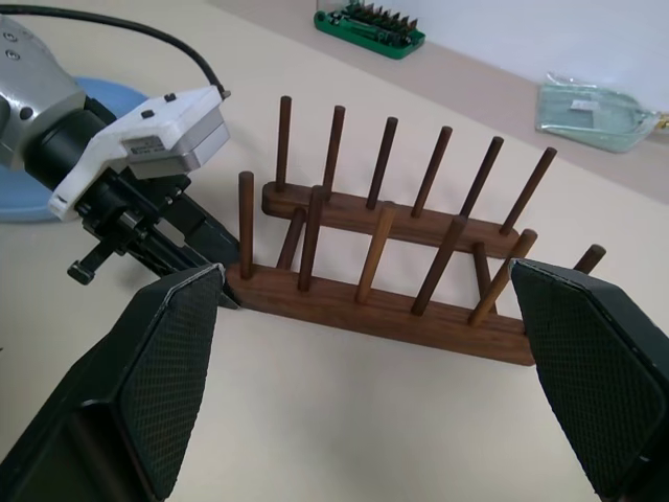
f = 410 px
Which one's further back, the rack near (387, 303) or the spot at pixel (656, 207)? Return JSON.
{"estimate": "spot at pixel (656, 207)"}
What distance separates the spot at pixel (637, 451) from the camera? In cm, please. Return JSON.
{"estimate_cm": 6.2}
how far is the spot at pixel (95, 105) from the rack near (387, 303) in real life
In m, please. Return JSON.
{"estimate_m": 0.207}
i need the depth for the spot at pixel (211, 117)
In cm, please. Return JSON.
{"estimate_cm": 20.6}
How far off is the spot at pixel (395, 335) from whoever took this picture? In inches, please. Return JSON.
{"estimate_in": 10.5}
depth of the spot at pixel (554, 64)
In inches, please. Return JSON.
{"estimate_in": 24.0}
